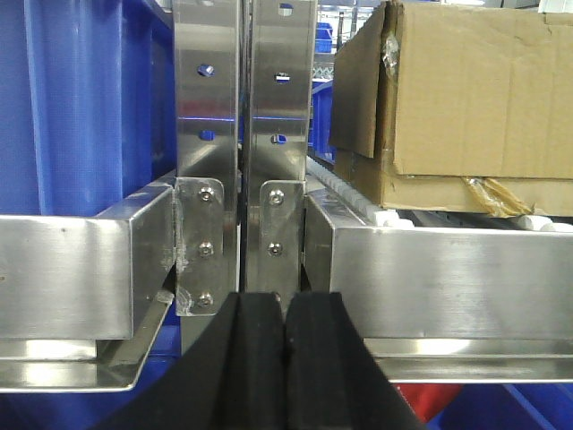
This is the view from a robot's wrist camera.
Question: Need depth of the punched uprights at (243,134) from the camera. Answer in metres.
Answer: Relative to the camera, the punched uprights at (243,134) sits at a depth of 0.365 metres.

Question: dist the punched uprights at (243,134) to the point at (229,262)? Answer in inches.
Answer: Going straight from the punched uprights at (243,134) to the point at (229,262) covers 4.3 inches.

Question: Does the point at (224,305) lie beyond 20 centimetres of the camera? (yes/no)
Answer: No

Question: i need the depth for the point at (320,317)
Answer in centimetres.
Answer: The z-distance from the camera to the point at (320,317) is 9.6 centimetres.

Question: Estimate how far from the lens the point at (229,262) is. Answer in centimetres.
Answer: The point at (229,262) has a depth from the camera of 37.5 centimetres.

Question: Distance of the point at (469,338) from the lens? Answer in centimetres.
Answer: From where the picture was taken, the point at (469,338) is about 28.1 centimetres away.

